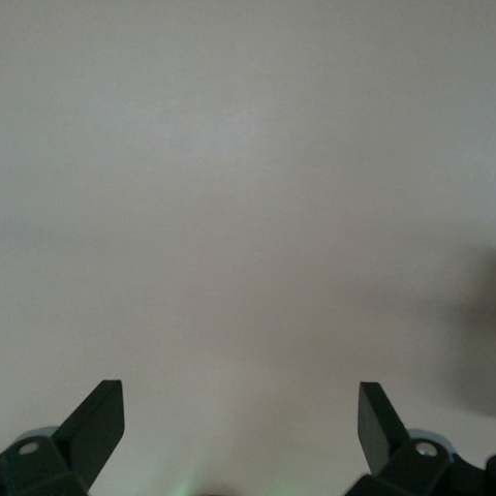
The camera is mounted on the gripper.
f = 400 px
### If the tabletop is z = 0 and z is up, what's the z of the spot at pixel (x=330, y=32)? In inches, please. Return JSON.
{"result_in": 0.0}

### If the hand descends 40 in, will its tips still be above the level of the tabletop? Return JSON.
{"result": false}

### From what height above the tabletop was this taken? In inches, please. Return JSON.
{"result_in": 23.1}

